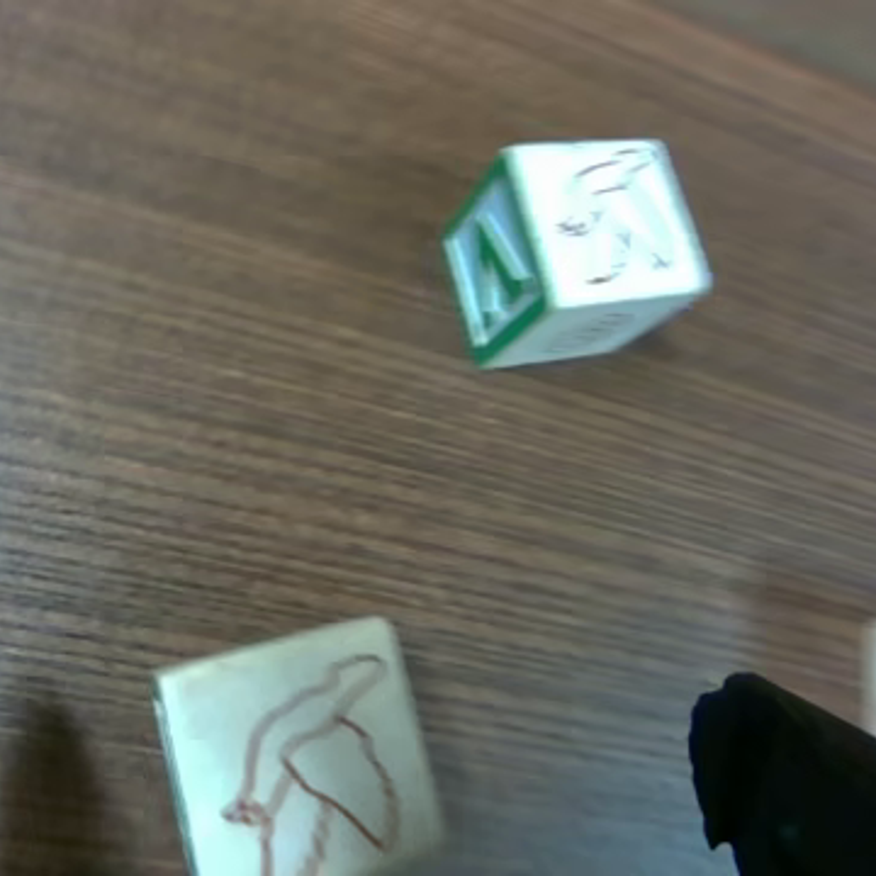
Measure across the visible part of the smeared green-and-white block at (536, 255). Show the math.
Real size ≈ 4.2 cm
Opposite edges: (454, 277), (689, 215)
Apparent size = √((689 - 454)² + (277 - 215)²) = 243 px
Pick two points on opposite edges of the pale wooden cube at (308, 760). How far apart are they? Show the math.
Real size ≈ 3.0 cm
Opposite edges: (177, 792), (418, 734)
Apparent size = √((418 - 177)² + (792 - 734)²) = 248 px
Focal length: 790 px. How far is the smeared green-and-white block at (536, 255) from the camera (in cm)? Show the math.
Depth = focal length × real size / apparent size = 790 × 4.2 / 243 = 13.7 cm
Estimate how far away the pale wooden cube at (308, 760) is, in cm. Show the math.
Depth = focal length × real size / apparent size = 790 × 3.0 / 248 = 9.6 cm
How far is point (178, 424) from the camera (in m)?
0.134
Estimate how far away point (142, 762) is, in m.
0.118
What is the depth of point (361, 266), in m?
0.152
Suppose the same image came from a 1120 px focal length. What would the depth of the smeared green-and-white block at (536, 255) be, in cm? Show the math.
Depth = focal length × real size / apparent size = 1120 × 4.2 / 243 = 19.4 cm
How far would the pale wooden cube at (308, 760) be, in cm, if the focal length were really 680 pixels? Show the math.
Depth = focal length × real size / apparent size = 680 × 3.0 / 248 = 8.2 cm
